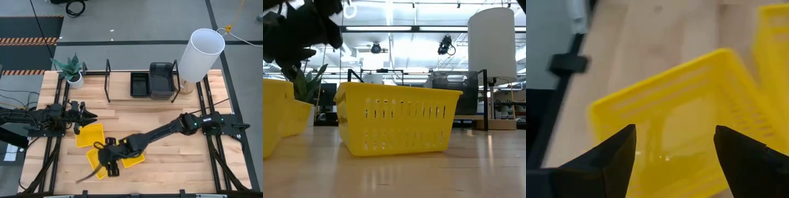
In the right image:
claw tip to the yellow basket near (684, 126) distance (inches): 4.0
